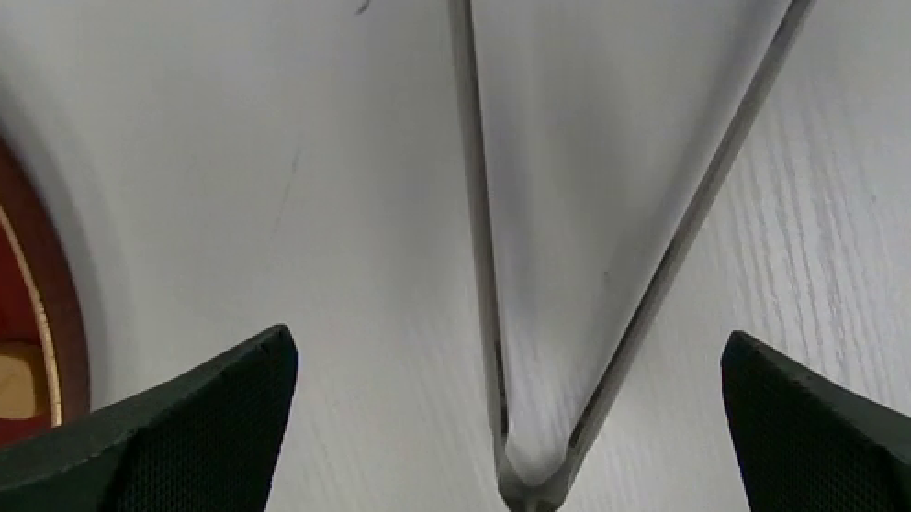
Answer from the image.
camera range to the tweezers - 0.253 metres
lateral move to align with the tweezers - 0.007 metres right
